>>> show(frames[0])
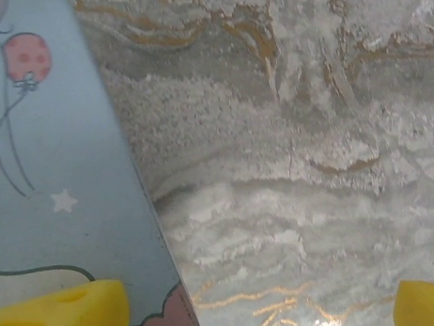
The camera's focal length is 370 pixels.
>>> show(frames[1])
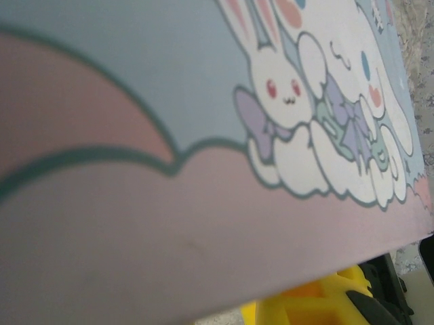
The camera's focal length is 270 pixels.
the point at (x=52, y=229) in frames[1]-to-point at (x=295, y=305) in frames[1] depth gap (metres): 0.034
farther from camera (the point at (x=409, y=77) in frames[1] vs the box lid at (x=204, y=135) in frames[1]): point at (x=409, y=77) in frames[1]
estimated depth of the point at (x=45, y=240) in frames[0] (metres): 0.095
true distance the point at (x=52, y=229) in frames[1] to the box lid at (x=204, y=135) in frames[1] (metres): 0.019
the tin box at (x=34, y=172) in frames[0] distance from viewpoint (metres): 0.096
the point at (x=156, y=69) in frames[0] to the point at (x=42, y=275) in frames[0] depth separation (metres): 0.082
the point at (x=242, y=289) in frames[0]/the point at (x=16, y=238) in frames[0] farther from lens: point at (x=242, y=289) in frames[0]
